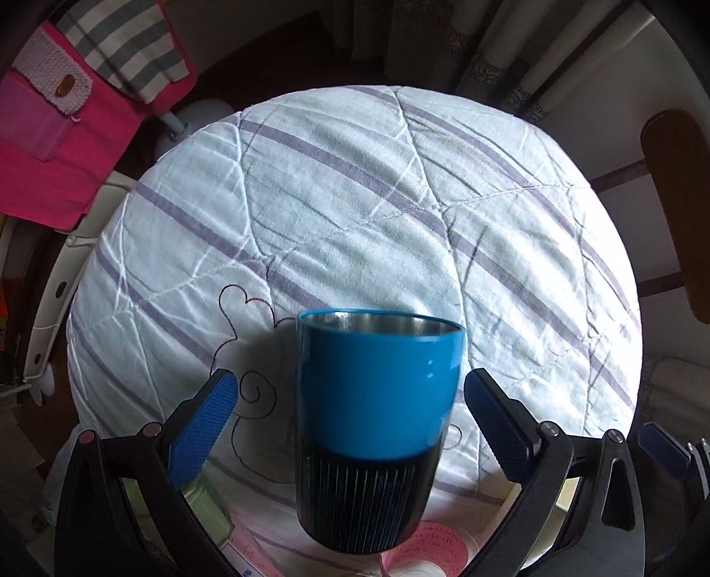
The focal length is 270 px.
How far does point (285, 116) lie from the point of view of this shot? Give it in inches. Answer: ~5.2 inches
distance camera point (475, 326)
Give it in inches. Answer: ~5.2 inches
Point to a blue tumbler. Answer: (377, 426)
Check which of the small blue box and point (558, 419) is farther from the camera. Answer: I can't answer that: there isn't a small blue box in the photo.
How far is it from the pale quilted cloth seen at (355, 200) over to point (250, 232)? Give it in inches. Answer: ~2.2 inches
